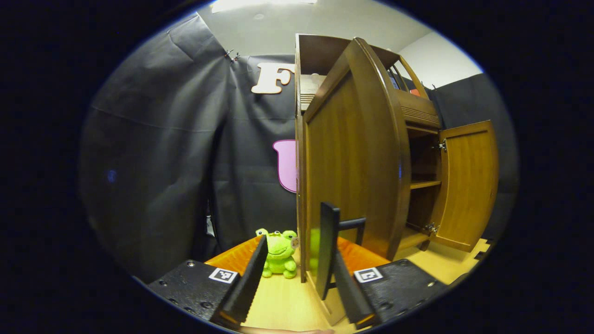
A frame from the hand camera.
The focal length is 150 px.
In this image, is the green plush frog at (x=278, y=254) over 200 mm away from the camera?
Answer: Yes
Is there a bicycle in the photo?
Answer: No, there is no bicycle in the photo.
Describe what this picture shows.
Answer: A fisheye view shows a gripper in front of a wooden cabinet with open doors, with a green frog figure beside it and black fabric hanging behind.
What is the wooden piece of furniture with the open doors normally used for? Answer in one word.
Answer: Storage
